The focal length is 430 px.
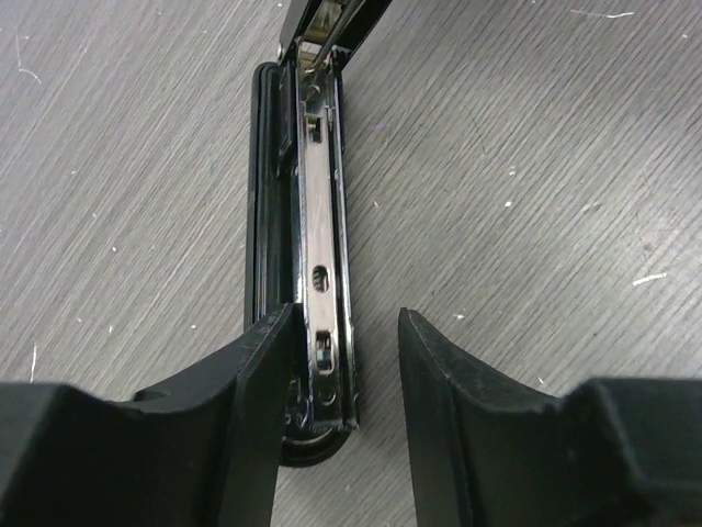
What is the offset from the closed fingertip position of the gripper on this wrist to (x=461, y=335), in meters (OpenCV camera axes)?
(0.042, 0.008, 0.006)

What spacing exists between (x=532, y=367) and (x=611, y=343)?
0.026 metres

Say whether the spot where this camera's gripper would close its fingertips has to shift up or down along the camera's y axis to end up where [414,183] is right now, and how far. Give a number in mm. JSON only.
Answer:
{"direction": "up", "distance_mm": 49}

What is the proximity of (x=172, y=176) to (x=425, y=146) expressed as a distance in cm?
13.1

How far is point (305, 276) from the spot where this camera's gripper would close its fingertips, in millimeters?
19

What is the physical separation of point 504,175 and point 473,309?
51 mm

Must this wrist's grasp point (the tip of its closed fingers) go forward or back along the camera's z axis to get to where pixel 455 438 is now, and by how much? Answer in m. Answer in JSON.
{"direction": "back", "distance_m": 0.079}

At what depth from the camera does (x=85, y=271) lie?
235 mm

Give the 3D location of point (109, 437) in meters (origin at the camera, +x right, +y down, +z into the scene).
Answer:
(-0.024, 0.017, 0.041)

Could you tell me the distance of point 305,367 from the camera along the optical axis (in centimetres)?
14.4

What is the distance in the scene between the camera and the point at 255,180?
0.571 feet

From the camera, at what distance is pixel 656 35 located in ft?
0.484

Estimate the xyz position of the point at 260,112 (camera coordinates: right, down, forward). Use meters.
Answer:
(-0.038, -0.063, 0.178)

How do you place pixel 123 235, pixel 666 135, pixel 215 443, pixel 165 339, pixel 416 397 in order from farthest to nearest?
1. pixel 123 235
2. pixel 165 339
3. pixel 666 135
4. pixel 416 397
5. pixel 215 443

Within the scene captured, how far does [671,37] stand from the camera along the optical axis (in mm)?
146

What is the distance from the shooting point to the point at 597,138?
149 millimetres

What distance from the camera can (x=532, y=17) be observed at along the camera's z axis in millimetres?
165

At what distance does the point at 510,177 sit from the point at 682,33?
7.2 cm

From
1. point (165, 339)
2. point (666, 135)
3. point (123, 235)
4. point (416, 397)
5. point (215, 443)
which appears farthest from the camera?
point (123, 235)

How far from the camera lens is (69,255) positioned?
24.1 cm

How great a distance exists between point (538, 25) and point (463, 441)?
6.43 inches

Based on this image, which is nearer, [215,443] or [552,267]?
[215,443]

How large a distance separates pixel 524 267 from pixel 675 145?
0.202ft

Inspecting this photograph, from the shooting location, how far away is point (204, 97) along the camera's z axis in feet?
0.729

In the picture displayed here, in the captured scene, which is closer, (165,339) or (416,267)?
(416,267)

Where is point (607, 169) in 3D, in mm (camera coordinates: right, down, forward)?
(88, -33, 146)

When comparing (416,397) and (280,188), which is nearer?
(416,397)
